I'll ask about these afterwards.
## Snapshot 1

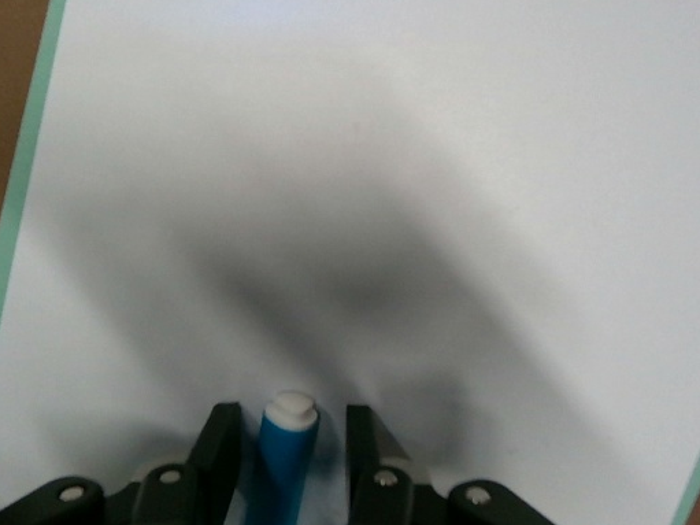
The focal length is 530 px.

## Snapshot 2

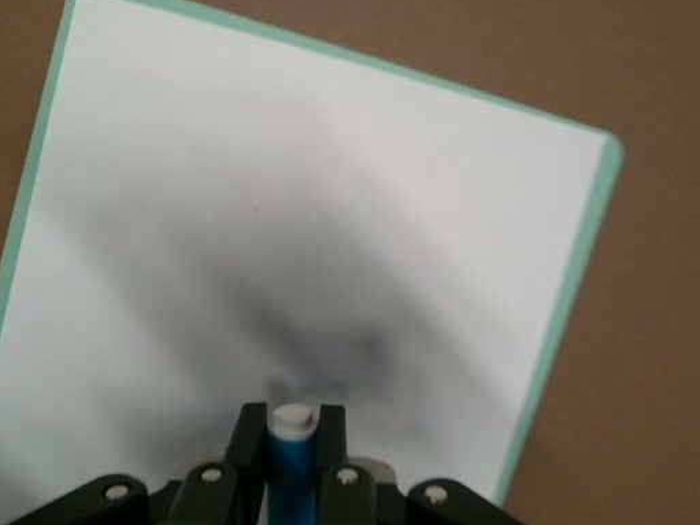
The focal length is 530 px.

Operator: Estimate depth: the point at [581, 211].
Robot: It's 21.3 centimeters away.
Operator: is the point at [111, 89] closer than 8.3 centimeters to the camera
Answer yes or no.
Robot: no
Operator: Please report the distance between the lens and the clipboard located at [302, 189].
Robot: The depth is 20.7 centimeters.
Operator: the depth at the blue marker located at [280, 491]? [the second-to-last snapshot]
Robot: Estimated at 15.2 centimeters.
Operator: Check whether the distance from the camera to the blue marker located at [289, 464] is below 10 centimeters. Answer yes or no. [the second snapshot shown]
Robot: no
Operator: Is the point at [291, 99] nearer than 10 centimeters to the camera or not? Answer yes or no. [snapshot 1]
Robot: no
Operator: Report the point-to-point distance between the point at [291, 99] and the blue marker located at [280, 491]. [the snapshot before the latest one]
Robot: roughly 11.1 centimeters
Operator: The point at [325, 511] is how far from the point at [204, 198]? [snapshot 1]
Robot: The distance is about 10.1 centimeters.
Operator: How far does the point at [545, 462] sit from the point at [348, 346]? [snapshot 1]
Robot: Around 6.9 centimeters, point to point.
